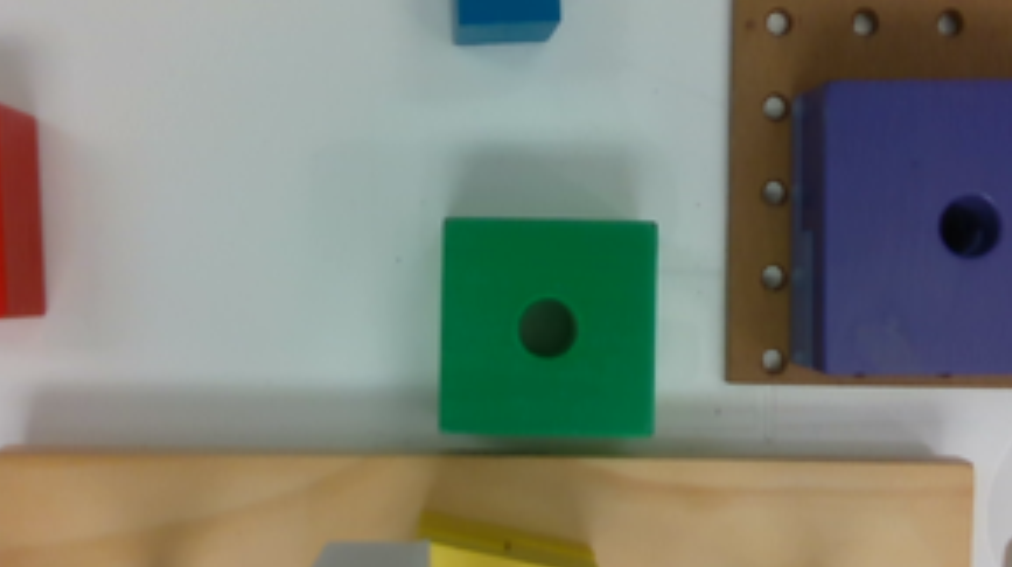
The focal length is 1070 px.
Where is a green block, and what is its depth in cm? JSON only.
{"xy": [548, 299], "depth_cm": 29.9}
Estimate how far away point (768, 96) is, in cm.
32.2
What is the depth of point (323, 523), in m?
0.309
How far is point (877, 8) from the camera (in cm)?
32.2
